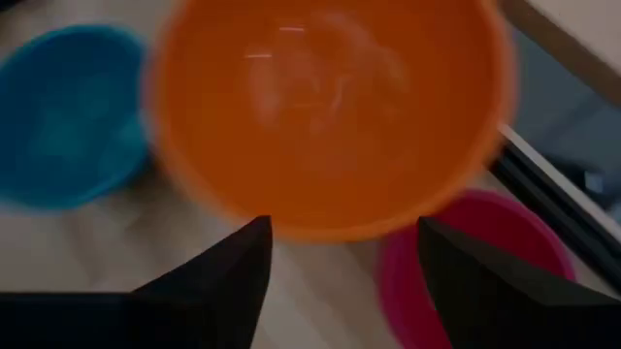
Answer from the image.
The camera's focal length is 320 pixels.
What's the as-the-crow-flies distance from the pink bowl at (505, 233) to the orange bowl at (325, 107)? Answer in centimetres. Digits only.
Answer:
16.0
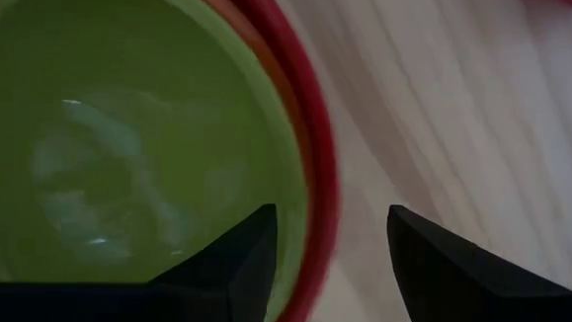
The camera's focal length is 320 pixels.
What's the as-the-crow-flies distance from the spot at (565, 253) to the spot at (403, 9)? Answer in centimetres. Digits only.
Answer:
25.6
